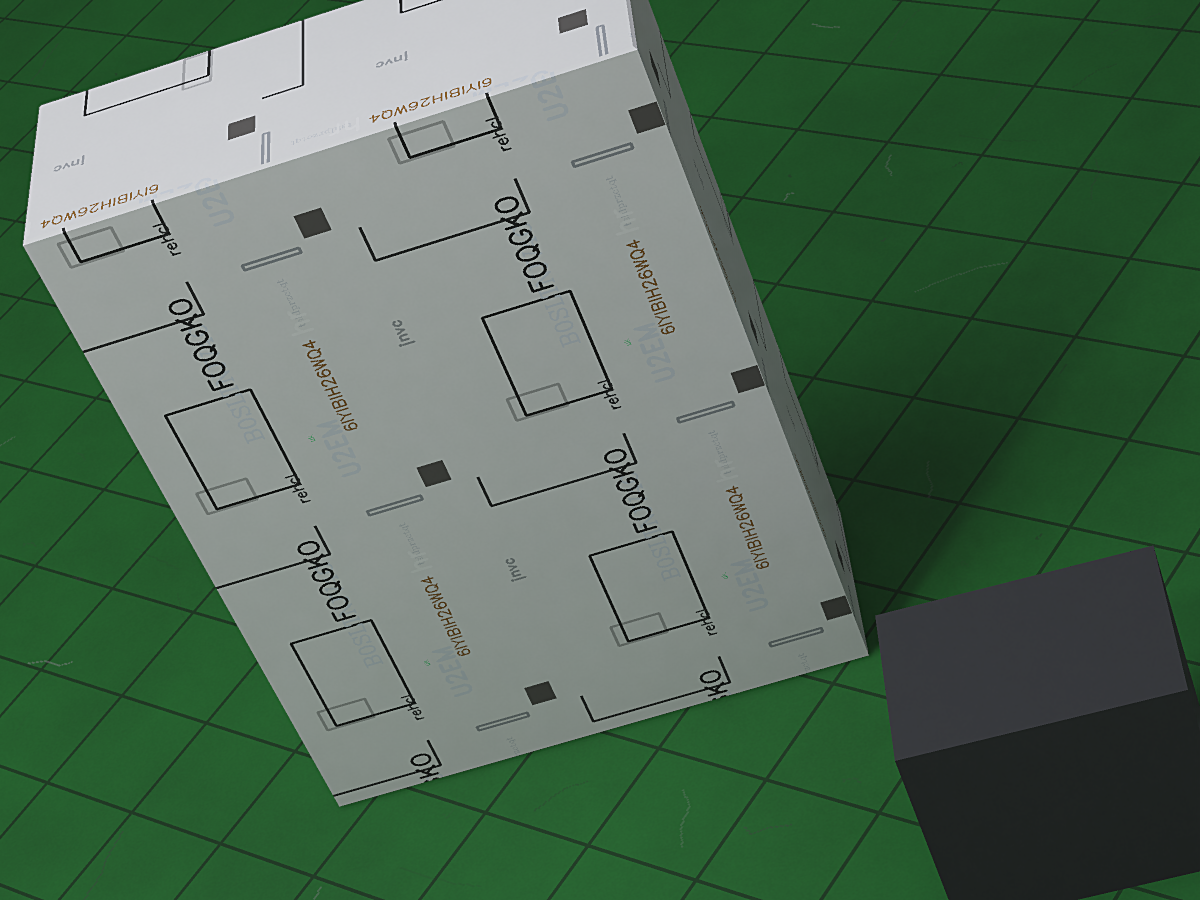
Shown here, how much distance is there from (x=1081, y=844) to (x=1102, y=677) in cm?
4.8

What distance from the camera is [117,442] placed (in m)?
1.036

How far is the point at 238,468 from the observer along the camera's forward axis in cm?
79.3

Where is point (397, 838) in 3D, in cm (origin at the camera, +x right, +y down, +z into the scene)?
(-5.6, 10.7, 85.9)

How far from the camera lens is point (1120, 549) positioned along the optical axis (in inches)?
33.52

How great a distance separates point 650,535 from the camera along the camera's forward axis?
818mm

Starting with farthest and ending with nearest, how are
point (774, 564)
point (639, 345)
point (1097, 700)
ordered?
point (774, 564)
point (639, 345)
point (1097, 700)

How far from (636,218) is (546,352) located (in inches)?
1.79

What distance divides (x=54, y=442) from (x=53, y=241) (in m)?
0.312

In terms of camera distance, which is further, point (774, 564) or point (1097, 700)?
point (774, 564)

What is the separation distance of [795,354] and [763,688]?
13.9 cm

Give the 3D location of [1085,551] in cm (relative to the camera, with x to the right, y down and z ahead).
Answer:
(13.3, 2.8, 85.5)

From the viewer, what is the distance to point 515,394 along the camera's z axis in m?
0.784

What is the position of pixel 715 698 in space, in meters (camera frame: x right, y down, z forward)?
(0.032, 0.068, 0.858)

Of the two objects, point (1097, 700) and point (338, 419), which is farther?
point (338, 419)

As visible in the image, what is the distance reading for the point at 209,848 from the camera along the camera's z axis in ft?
2.886

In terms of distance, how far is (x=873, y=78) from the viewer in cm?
105.1

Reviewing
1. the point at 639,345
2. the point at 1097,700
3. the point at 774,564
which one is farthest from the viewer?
the point at 774,564

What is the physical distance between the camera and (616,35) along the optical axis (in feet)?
2.387

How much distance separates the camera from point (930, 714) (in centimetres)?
74.1

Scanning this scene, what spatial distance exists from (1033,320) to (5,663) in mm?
333

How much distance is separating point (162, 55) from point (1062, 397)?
45.6 centimetres
